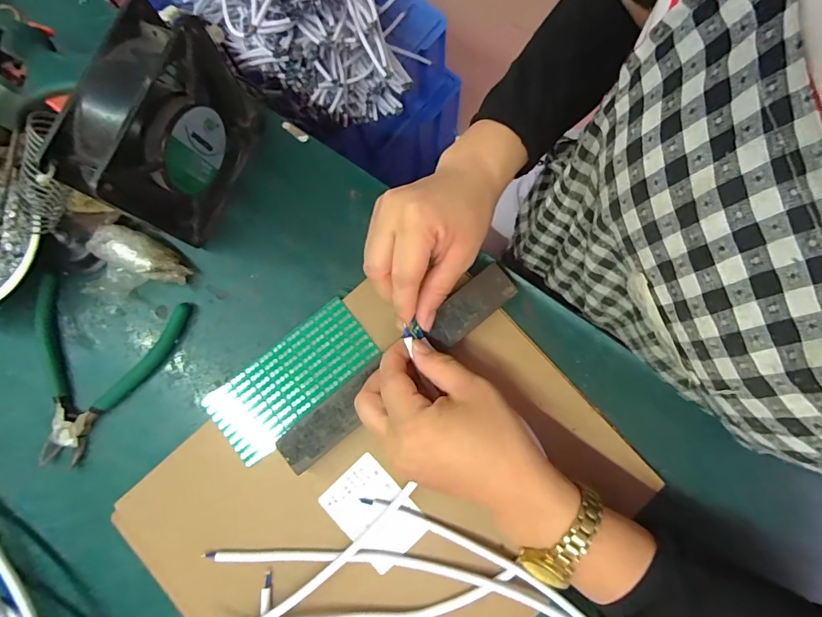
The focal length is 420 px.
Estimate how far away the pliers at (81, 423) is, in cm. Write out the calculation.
Opposite edges: (48, 272), (48, 463)
Real span across the view ≈ 14.4 cm
Span in pixels = 463 - 272 = 191 px
Distance from the camera = focal length × real span / span in pixels = 420 × 14.4 / 191 = 31.7 cm
